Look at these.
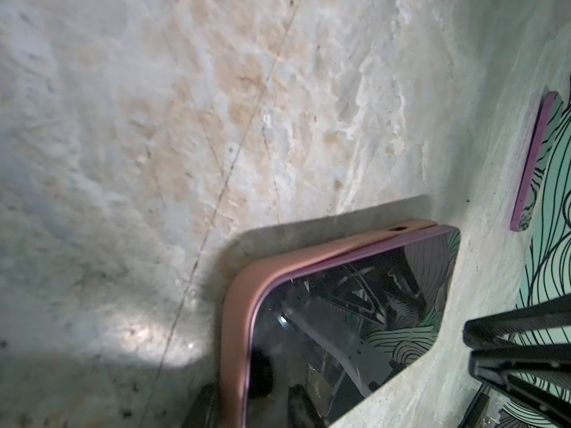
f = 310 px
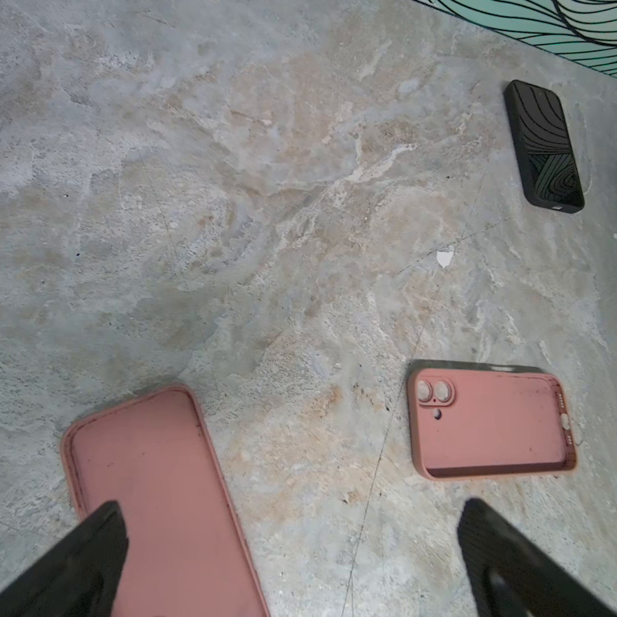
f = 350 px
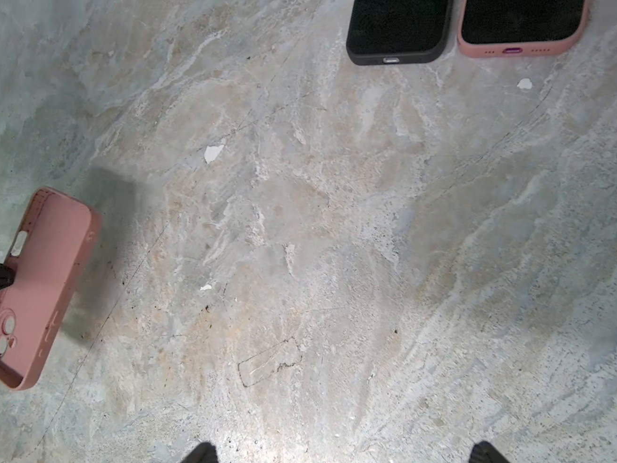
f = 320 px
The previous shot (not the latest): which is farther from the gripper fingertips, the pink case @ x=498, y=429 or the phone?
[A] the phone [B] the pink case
A
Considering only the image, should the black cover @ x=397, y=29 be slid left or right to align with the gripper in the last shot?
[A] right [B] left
B
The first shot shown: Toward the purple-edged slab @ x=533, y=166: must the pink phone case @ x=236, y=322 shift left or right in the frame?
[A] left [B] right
B
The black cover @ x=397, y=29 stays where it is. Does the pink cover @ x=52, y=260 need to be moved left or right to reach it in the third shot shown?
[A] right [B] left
A
